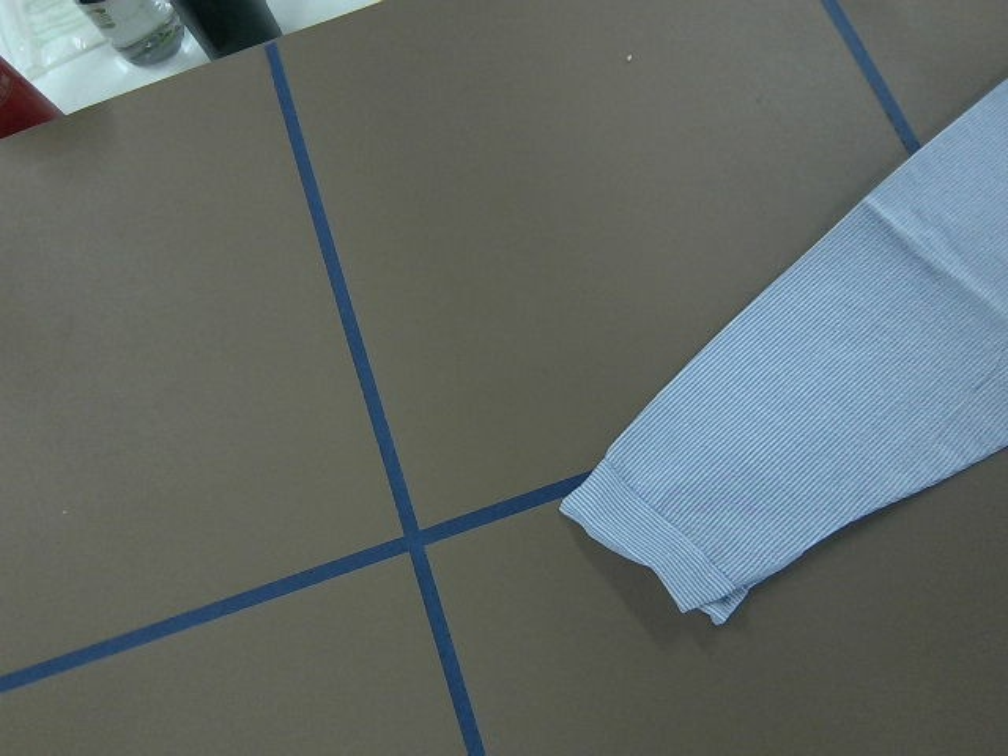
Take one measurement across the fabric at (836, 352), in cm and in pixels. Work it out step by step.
True size: about 15.7 cm
Edges: (772, 283), (949, 474)
Apparent size = sqrt((949 - 772)^2 + (474 - 283)^2) = 260 px
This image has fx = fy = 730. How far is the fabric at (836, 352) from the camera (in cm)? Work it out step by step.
Distance from the camera = focal length * true size / apparent size = 730 * 15.7 / 260 = 44.1 cm
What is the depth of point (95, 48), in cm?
69.9
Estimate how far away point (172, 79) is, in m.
0.57
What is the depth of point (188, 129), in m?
0.56
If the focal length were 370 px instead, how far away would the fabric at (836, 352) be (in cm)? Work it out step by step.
Distance from the camera = focal length * true size / apparent size = 370 * 15.7 / 260 = 22.3 cm
